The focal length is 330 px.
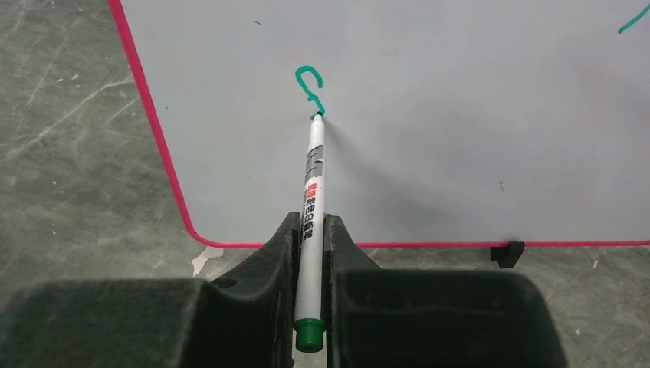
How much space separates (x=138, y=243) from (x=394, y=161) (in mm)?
232

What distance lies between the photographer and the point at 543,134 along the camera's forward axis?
21.6 centimetres

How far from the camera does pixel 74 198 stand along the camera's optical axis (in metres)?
0.29

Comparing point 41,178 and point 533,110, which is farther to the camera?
point 41,178

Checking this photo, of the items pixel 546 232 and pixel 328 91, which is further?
pixel 546 232

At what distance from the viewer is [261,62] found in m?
0.18

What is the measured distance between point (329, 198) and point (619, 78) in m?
0.19

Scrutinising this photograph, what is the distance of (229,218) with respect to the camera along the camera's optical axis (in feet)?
0.83

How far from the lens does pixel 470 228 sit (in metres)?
0.27

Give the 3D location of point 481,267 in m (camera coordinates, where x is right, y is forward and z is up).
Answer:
(0.142, 0.313, -0.080)

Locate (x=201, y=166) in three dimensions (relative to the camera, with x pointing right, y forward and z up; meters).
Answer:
(-0.086, 0.220, 0.010)

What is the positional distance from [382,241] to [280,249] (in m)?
0.19

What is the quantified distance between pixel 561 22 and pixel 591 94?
0.182ft

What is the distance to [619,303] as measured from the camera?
318 mm

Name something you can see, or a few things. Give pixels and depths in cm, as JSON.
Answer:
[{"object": "fresh green hooked stroke", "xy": [299, 74], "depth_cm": 18.3}, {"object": "whiteboard", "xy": [461, 114], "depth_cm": 20.4}, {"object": "white marker", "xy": [313, 192], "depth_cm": 14.3}]

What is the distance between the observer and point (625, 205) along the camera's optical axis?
0.26m

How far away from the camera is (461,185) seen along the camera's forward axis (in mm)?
243

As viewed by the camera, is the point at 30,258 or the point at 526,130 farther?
the point at 30,258
